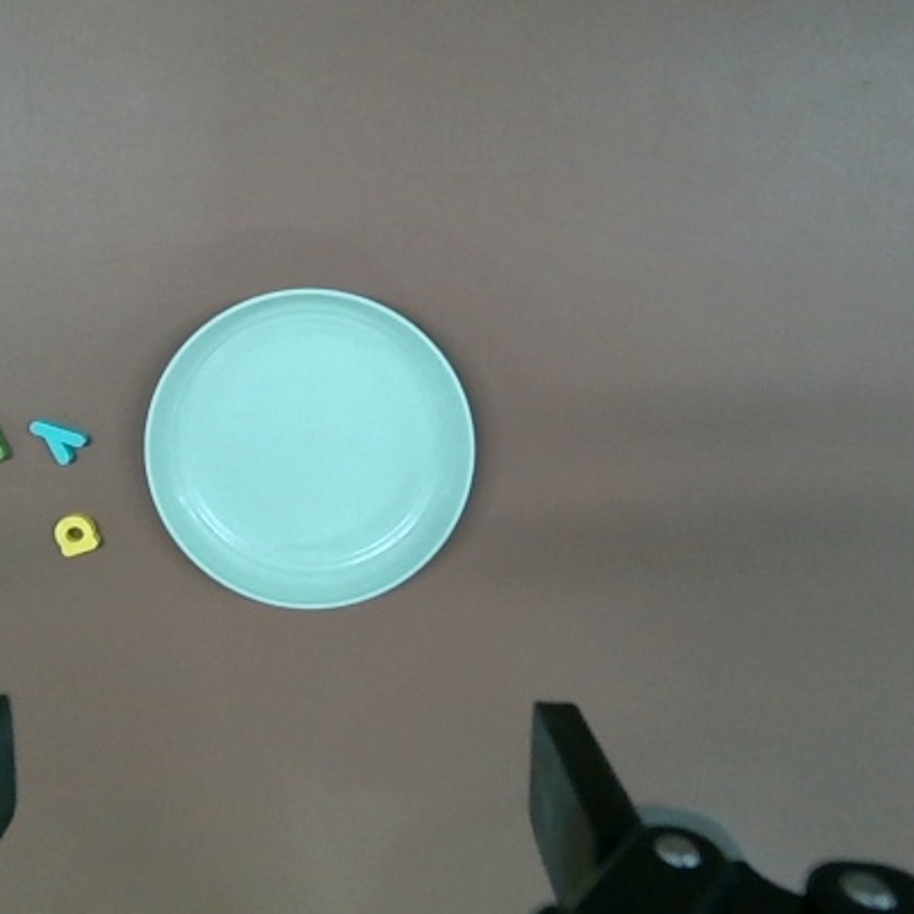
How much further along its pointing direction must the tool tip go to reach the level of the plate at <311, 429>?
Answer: 388 mm
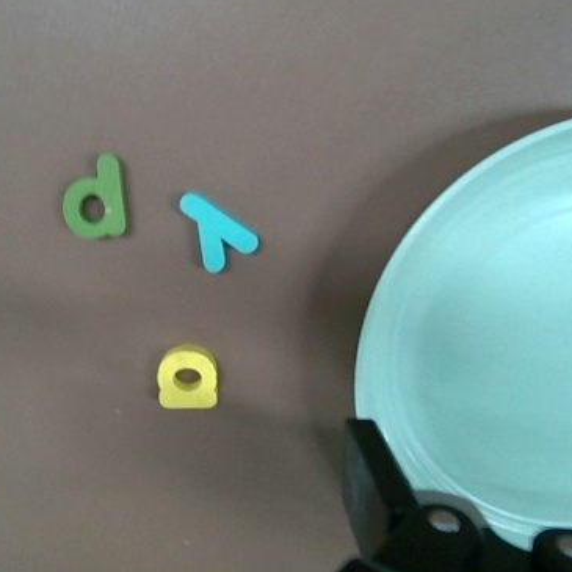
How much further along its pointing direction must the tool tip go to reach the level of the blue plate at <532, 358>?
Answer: 78 mm
